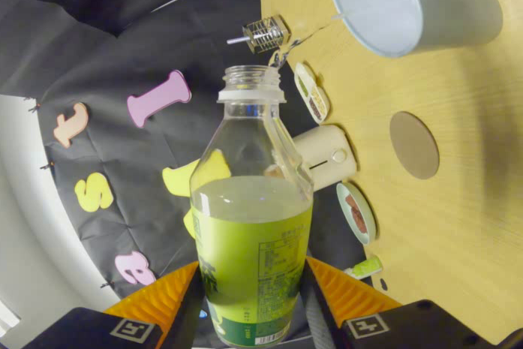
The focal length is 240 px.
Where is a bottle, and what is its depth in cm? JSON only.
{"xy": [251, 201], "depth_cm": 9.3}
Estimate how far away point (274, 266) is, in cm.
9.7
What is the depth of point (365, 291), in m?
0.087
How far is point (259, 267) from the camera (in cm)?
9.6
